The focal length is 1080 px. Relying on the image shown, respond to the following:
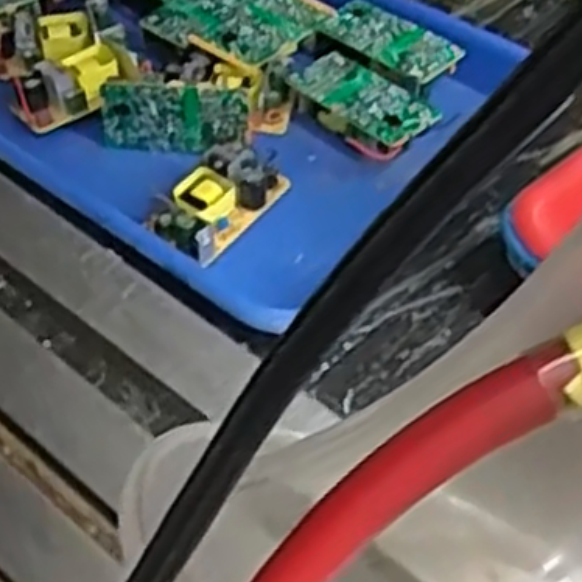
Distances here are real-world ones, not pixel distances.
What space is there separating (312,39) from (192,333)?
0.317 meters

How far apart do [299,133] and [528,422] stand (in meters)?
0.440

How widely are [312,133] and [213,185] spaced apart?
0.299ft

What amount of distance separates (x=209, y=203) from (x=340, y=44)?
0.153 meters

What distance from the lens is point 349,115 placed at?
55.2 cm

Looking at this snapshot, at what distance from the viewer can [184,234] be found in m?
0.494

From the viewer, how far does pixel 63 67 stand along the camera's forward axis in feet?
1.851

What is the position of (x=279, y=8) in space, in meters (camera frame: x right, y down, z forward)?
(-0.006, -0.163, 0.618)

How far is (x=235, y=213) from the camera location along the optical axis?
512 mm

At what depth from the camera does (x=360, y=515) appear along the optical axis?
0.146m

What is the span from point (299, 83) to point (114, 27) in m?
0.115

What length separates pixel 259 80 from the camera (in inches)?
22.42

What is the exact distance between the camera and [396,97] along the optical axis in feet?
1.856

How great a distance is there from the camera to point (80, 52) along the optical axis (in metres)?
0.582

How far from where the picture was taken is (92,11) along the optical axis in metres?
0.604

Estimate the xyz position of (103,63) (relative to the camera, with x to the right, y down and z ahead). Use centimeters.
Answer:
(-10.0, -12.2, 56.7)

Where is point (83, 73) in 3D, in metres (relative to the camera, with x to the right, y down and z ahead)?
(-0.110, -0.115, 0.562)

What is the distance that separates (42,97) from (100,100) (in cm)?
3.0
